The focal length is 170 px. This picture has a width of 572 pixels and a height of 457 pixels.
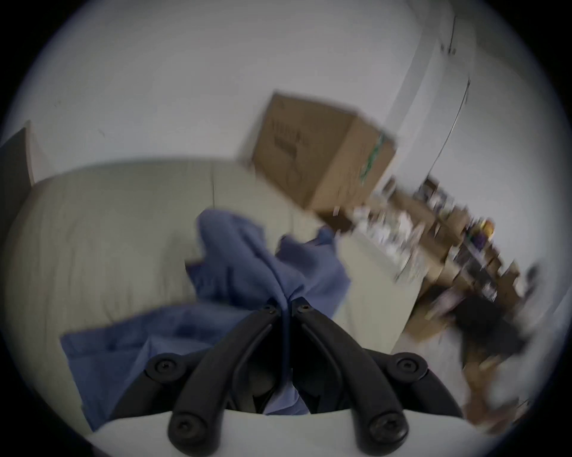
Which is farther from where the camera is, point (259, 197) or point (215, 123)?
point (215, 123)

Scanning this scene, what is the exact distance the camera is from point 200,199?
20.63 inches

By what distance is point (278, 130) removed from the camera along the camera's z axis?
807 millimetres

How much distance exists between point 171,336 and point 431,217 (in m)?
1.805

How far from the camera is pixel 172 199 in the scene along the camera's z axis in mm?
468

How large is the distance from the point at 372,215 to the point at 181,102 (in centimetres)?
125.8

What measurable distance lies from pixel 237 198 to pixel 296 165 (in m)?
0.314

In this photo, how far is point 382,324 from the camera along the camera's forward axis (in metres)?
0.392

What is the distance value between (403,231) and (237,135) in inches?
46.42

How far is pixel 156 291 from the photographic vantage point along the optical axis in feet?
0.834

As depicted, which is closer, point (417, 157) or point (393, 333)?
point (393, 333)

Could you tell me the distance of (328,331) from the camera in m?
0.070

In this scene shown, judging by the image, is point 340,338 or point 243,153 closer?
point 340,338

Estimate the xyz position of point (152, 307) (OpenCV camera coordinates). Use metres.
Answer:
(-0.248, 0.145, 0.227)

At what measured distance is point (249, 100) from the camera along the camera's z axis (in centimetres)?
76.7

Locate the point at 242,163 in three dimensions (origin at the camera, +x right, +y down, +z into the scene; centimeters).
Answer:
(-25.5, -39.0, 93.0)

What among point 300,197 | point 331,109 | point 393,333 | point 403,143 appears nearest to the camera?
point 393,333

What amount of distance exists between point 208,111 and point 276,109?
0.380m

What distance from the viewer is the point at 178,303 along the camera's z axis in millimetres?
259

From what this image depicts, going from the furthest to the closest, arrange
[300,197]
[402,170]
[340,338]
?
[402,170] → [300,197] → [340,338]

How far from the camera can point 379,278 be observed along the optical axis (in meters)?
0.556

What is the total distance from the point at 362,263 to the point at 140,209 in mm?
778

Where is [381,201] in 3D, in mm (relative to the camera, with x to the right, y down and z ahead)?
(798, -230, 1266)
